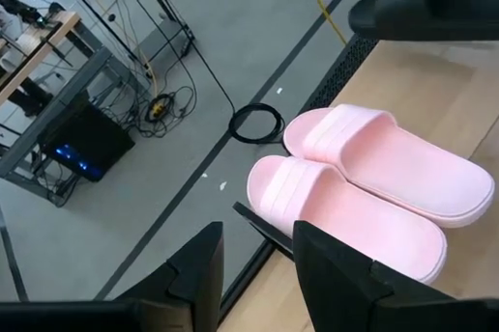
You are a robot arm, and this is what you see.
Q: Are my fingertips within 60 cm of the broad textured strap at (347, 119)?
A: yes
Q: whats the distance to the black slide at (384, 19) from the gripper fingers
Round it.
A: 43 cm
